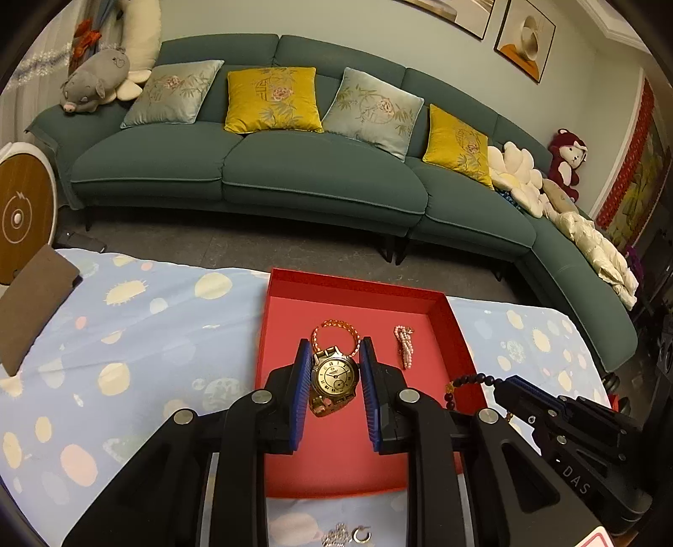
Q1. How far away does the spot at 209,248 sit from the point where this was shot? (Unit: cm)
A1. roughly 89.8 centimeters

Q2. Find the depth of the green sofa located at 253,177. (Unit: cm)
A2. roughly 71.1 centimeters

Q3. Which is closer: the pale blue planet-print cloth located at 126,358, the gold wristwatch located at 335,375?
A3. the gold wristwatch

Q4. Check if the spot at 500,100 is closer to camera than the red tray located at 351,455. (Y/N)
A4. N

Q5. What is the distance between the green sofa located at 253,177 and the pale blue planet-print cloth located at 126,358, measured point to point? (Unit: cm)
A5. roughly 64.5 centimeters

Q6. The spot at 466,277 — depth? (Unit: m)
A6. roughly 1.205 meters

